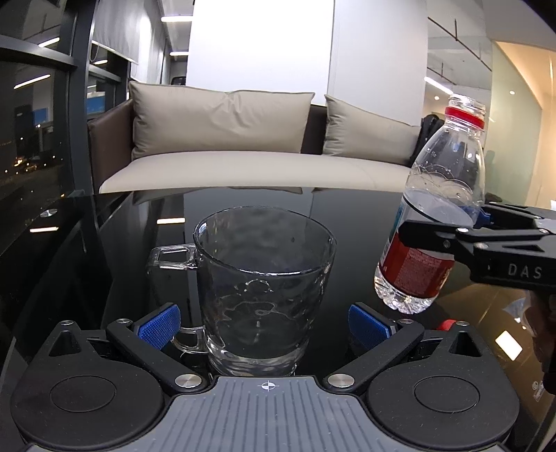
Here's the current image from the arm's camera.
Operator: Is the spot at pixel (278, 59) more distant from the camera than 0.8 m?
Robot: yes
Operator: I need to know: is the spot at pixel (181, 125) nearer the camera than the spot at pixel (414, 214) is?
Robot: no
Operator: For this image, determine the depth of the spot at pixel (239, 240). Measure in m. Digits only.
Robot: 0.162
